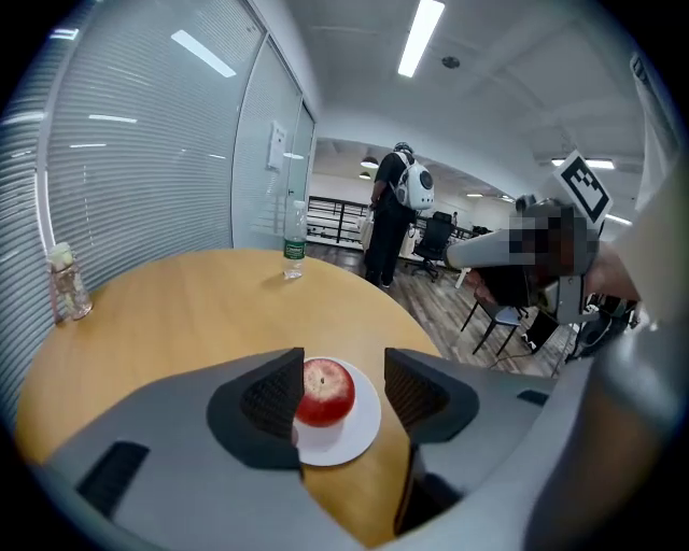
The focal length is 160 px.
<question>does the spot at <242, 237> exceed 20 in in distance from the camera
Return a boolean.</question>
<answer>True</answer>
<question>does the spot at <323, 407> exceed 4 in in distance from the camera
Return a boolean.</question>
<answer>True</answer>
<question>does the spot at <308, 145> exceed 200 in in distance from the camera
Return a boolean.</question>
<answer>False</answer>
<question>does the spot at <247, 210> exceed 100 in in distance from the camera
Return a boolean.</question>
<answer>False</answer>
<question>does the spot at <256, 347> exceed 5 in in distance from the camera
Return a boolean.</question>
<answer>True</answer>
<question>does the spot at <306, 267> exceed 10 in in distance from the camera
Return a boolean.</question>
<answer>True</answer>
